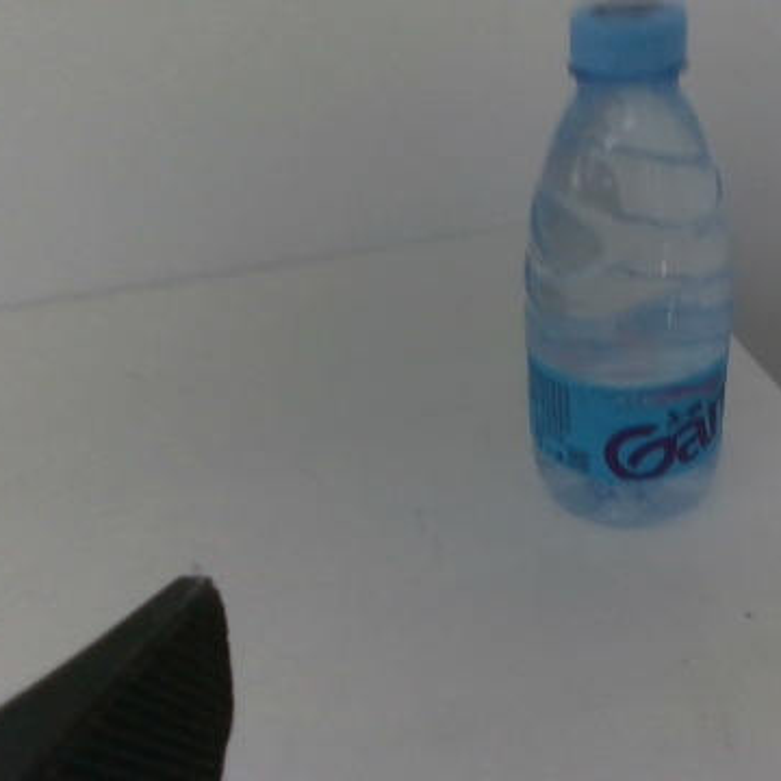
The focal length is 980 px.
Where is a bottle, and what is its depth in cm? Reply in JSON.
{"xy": [632, 274], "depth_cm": 27.7}
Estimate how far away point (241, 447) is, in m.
0.394
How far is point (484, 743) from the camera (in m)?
0.266
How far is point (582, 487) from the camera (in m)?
0.319
